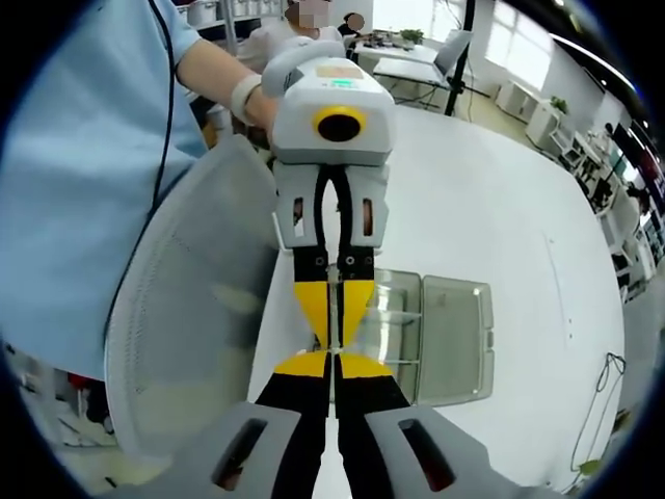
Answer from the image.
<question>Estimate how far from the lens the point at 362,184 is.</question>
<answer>Maybe 14.8 cm.</answer>
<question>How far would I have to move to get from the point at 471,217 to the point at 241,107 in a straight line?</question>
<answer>About 41.8 cm apart.</answer>
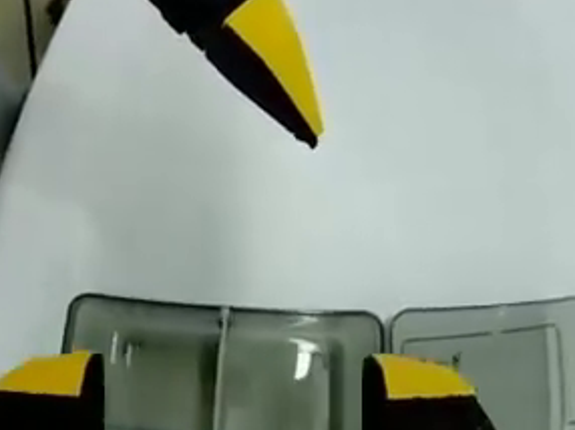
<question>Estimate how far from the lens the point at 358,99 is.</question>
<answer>Maybe 25.5 cm.</answer>
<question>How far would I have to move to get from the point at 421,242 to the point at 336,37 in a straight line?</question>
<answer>About 15.3 cm apart.</answer>
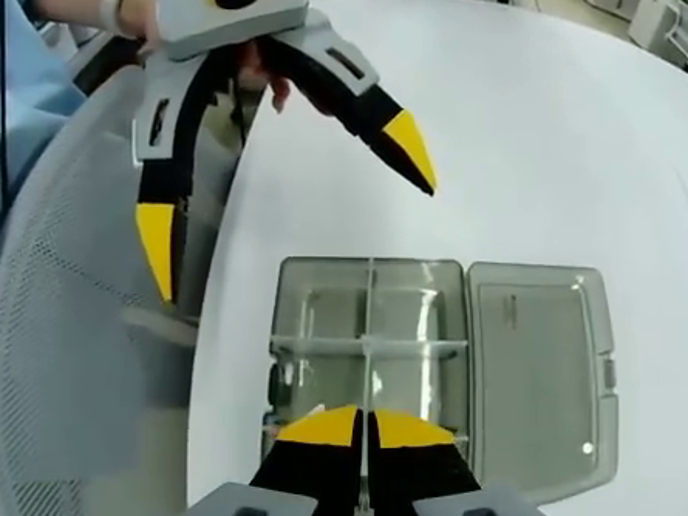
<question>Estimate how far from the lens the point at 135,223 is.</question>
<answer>Maybe 23.5 cm.</answer>
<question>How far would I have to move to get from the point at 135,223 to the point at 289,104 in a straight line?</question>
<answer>About 22.1 cm apart.</answer>
